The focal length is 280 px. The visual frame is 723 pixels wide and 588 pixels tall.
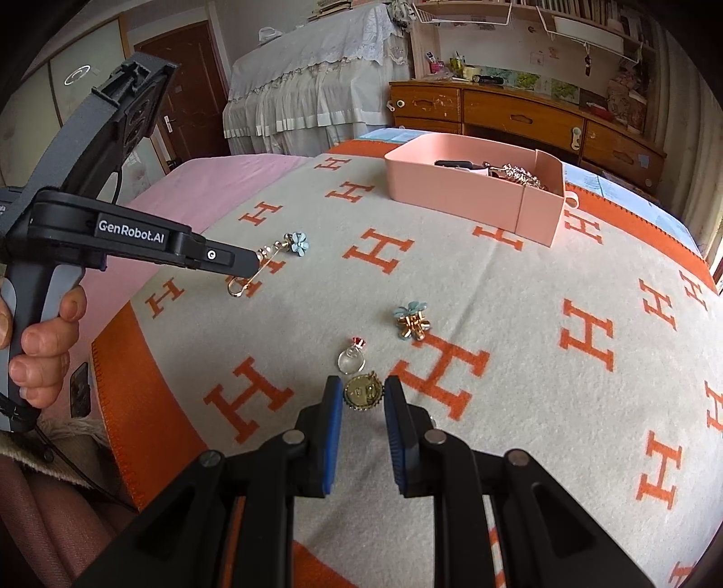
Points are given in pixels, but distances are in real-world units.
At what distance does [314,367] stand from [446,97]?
3.829 feet

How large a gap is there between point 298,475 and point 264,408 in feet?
0.29

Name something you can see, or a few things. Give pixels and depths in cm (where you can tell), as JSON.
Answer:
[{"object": "orange-and-cream H-pattern blanket", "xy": [519, 316], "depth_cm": 15.6}, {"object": "round gold medallion", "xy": [361, 392], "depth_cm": 11.9}, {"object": "blue flower clip", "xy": [411, 319], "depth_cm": 15.5}, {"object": "pink open box", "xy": [475, 196], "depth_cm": 21.0}, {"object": "red stone", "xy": [351, 358], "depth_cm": 15.7}, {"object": "pearl pin", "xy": [264, 253]}]

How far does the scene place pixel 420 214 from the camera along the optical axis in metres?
0.24

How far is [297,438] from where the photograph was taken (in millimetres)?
75

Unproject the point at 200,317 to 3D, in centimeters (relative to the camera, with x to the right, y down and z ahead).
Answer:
(-13.4, 0.5, 20.1)

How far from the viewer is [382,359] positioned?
15.3 cm

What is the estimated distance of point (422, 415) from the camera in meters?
0.09

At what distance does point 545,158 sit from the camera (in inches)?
8.96

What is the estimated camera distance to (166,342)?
0.19 m

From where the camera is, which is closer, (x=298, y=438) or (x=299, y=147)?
(x=298, y=438)

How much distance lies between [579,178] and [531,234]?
24.0cm

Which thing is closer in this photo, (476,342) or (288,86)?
(476,342)

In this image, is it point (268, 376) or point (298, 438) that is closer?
point (298, 438)

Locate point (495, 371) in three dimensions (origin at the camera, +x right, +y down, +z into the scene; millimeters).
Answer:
(73, 33, 137)

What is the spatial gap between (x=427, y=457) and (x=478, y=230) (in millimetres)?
202

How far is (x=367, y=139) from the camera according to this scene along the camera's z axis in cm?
44.5

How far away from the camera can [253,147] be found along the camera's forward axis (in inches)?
65.18
